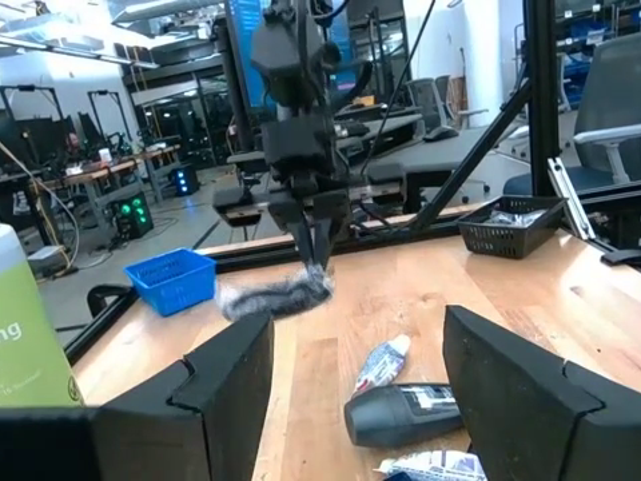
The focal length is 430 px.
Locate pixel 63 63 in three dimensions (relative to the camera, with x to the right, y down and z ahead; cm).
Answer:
(-279.3, -192.2, 464.4)

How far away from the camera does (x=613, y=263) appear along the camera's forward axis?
1.827ft

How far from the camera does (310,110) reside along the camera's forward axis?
1.333 ft

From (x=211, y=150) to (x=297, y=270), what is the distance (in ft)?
15.089

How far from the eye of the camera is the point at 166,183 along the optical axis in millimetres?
5029

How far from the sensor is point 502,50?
13.684ft

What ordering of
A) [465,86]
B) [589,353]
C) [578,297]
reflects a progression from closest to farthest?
[589,353] < [578,297] < [465,86]

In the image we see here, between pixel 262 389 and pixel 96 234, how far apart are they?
4786 mm

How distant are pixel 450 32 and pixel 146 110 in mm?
3388

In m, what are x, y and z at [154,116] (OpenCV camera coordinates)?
(-1.914, -1.421, 4.951)

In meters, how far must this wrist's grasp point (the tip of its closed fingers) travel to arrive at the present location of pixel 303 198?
0.307

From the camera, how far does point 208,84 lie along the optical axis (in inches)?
193.50

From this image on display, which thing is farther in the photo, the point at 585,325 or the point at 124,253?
the point at 124,253

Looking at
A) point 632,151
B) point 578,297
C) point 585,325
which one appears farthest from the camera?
point 632,151

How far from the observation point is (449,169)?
1.095m

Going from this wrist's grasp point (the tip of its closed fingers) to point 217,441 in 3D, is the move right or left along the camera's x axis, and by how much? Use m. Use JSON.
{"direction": "left", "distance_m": 0.024}

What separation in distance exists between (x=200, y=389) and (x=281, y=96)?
361 millimetres

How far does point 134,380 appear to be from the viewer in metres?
0.500

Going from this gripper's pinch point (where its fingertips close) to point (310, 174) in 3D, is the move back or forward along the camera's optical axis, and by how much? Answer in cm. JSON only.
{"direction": "forward", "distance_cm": 29.1}

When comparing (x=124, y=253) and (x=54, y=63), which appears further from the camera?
(x=54, y=63)

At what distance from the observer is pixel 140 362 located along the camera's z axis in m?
0.539

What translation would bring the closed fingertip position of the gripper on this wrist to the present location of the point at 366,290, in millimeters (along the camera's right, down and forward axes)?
(56, 51, 508)

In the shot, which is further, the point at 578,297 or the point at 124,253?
the point at 124,253

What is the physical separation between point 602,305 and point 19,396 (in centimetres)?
57.3

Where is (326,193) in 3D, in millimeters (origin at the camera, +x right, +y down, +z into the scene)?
(5, -44, 404)

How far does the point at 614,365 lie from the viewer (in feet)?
1.248
